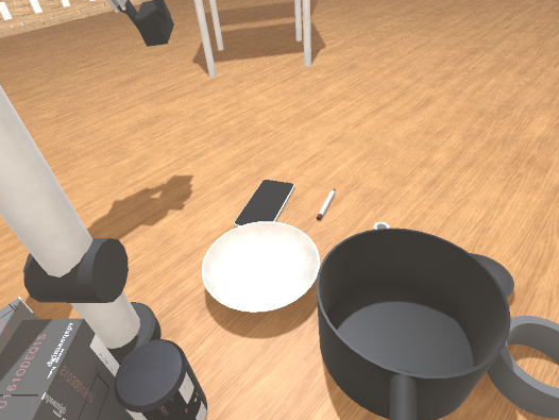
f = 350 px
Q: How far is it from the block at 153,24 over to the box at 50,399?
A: The block at 153,24 and the box at 50,399 are 56.3 cm apart.
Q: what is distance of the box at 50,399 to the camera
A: The distance between the lens and the box at 50,399 is 27.9 cm.
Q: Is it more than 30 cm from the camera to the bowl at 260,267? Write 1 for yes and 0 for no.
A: 1
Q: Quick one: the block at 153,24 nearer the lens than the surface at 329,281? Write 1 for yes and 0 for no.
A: 0
